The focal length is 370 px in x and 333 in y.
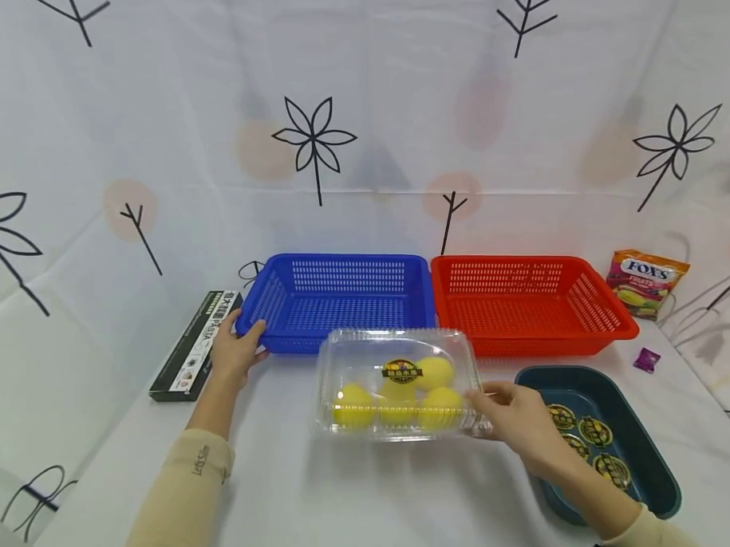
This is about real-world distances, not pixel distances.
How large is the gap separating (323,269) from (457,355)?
1.452 feet

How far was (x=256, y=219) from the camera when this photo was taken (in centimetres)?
78.7

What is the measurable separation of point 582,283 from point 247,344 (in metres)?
0.67

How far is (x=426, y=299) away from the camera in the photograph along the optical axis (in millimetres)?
706

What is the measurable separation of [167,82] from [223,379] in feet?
1.67

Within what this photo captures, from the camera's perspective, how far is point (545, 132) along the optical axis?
2.020ft

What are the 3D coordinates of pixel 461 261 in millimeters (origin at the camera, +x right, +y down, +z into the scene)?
(214, -29, 822)

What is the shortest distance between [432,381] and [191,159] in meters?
0.59

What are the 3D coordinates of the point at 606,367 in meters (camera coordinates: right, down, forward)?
(0.440, 0.190, 0.650)

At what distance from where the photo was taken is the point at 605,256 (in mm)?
770

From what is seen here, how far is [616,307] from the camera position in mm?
646

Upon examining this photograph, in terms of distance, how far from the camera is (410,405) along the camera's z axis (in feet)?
1.69

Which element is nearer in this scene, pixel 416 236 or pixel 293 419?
pixel 293 419

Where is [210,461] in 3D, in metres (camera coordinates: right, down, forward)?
(-0.171, 0.232, 0.430)

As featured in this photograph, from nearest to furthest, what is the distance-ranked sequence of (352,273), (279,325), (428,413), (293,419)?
(428,413) → (293,419) → (279,325) → (352,273)

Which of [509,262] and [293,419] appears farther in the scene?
[509,262]

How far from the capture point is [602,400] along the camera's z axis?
22.50 inches

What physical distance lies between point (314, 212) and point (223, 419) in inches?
17.46

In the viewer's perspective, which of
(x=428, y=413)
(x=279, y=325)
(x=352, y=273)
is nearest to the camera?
(x=428, y=413)

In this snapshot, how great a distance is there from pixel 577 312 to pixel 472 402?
457 mm

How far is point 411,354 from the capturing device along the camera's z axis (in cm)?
61.2

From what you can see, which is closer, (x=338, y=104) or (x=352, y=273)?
(x=338, y=104)

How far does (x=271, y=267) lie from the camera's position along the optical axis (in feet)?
2.65
